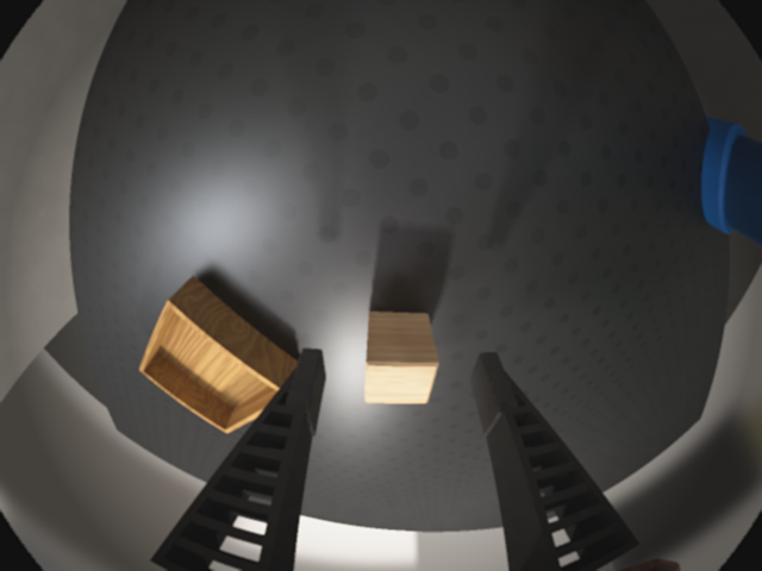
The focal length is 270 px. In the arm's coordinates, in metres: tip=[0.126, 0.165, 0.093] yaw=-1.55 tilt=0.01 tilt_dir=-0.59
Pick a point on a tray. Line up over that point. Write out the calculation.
Tray: at (210, 368)
Where the gripper would land: (400, 364)
Error right in the picture ≈ -0.127 m
Error up in the picture ≈ -0.055 m
Picture right, in the arm's axes = (cos(yaw), sin(yaw)) = (cos(-1.55), sin(-1.55)) = (0.021, -1.000)
Picture up, in the arm's axes = (-sin(yaw), cos(yaw)) = (1.000, 0.021)
Move = error right × picture right + error up × picture up = -0.127 × (0.021, -1.000) + (-0.055) × (1.000, 0.021) = (-0.058, 0.126) m
Target = tip + move = (0.126, 0.165) + (-0.058, 0.126) = (0.068, 0.291) m
Distance to move = √((-0.058)² + 0.126²) = 0.139 m
Already lined up (within 0.02 m)? 0.139 ≥ 0.02, so no
